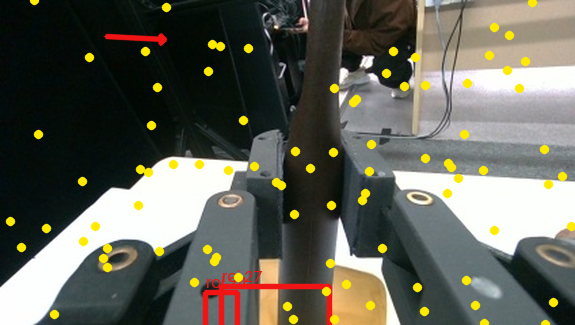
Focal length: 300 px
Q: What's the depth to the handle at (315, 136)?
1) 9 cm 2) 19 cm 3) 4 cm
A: 1
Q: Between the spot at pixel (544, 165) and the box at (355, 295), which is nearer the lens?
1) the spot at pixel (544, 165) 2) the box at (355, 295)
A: 2
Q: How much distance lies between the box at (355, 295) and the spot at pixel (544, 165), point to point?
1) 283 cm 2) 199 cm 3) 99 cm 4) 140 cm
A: 4
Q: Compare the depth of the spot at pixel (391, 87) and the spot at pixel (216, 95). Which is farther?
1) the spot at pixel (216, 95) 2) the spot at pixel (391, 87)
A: 2
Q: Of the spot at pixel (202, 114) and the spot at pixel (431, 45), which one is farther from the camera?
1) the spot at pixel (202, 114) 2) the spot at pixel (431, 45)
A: 1
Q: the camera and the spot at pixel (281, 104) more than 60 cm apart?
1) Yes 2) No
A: 1
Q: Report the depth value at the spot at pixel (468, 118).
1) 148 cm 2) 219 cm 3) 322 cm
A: 1
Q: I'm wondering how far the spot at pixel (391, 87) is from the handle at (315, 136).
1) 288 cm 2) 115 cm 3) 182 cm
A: 3
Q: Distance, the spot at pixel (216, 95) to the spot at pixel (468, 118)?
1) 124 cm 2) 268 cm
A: 1
